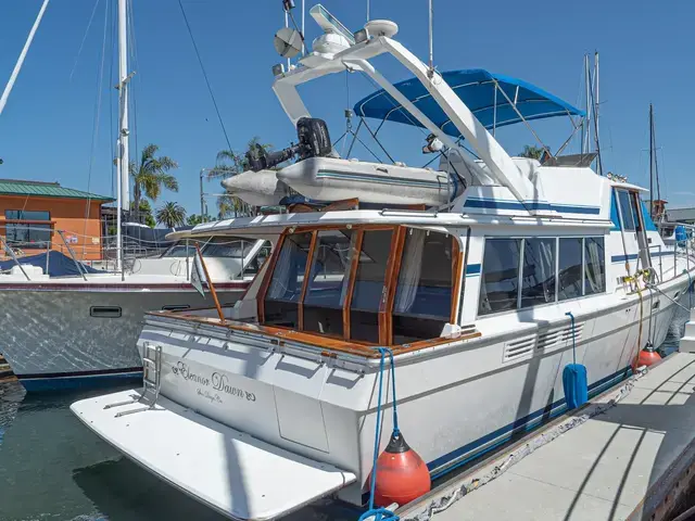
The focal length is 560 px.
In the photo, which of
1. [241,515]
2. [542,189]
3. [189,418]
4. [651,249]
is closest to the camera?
[241,515]

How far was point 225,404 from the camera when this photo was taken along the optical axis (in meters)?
5.02

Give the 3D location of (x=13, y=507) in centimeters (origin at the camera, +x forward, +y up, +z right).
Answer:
(534, -235, -317)

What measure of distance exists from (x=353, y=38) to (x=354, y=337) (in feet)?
9.90

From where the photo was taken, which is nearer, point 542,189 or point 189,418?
point 189,418

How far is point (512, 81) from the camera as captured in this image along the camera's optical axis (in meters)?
6.61

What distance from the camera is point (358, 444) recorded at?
4.00 metres

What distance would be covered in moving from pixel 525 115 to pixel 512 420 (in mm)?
4370

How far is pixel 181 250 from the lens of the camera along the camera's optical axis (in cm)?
1167

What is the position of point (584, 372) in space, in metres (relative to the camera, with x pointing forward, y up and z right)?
(6.00, -1.20, 2.53)

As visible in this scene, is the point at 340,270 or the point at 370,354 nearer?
the point at 370,354

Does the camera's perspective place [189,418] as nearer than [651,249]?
Yes

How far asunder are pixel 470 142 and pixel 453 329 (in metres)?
1.91

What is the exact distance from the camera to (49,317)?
30.0 feet

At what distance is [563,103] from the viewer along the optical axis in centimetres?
710

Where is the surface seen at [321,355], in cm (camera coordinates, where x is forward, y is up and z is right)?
(431, -73, -20)

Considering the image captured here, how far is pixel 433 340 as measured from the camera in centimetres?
456

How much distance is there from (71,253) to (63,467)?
4.40 metres

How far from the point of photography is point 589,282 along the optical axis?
6867mm

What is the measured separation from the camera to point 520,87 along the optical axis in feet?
22.1

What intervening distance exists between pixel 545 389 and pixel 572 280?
55.7 inches

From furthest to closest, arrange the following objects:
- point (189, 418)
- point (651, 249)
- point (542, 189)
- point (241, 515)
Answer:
1. point (651, 249)
2. point (542, 189)
3. point (189, 418)
4. point (241, 515)

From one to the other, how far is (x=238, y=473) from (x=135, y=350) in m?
6.31
